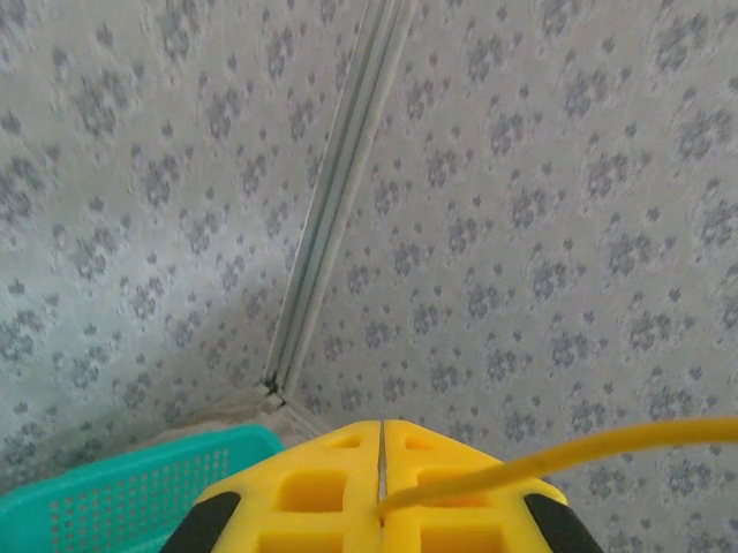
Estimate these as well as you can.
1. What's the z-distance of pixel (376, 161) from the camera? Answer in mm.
Looks like 600 millimeters.
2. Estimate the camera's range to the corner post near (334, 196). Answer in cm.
62.1 centimeters, roughly.
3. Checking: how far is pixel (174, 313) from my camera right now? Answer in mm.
It's roughly 511 millimeters from the lens.
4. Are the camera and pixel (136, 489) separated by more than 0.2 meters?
Yes
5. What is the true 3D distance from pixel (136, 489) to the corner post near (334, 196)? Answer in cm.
roughly 40.9 centimeters
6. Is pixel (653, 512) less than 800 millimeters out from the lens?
Yes
